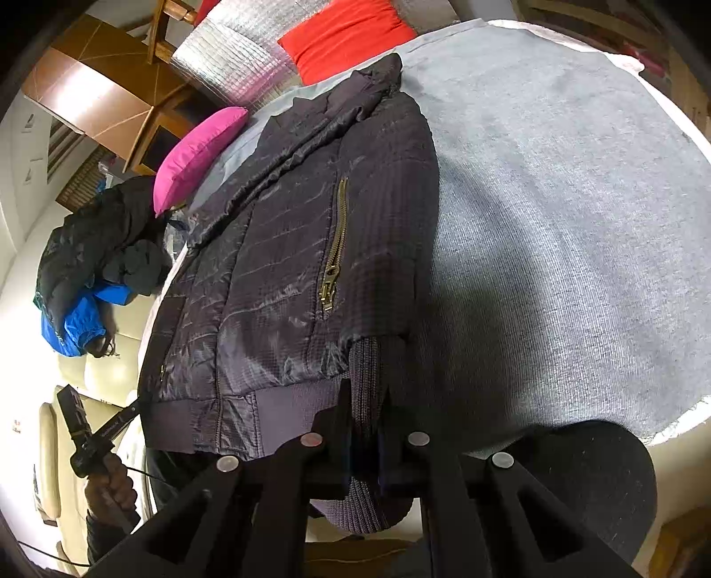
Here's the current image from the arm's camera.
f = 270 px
> Please tell me the depth of the spot at pixel (410, 431) as seen from the camera. (in millimetres) Tell me briefly.
Close to 91 millimeters.
> Please tell me the depth of the spot at pixel (355, 79) as seen from the camera. (in millimetres) Tell me briefly.
Close to 270 millimeters.
> Please tell me the depth of the spot at pixel (223, 236) as seen from the camera. (in millimetres) Tell me briefly.
Close to 387 millimeters.
